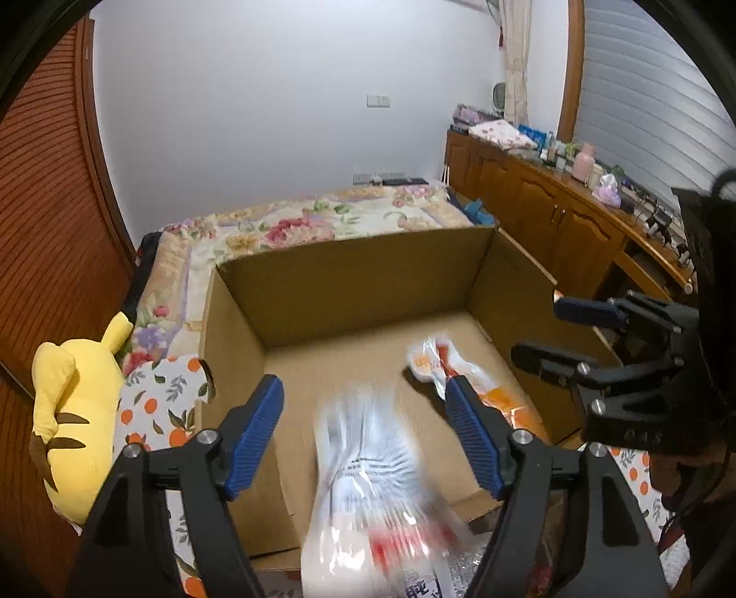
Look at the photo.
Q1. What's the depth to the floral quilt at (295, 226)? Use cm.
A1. 106.7 centimetres from the camera.

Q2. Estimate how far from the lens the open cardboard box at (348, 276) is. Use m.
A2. Its depth is about 0.284 metres.

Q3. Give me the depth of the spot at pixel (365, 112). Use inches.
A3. Roughly 63.1 inches from the viewpoint.

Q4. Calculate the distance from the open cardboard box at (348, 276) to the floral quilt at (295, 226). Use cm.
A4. 87.4 centimetres

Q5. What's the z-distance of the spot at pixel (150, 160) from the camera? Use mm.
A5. Roughly 1266 millimetres from the viewpoint.

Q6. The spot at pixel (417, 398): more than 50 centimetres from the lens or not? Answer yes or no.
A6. No.

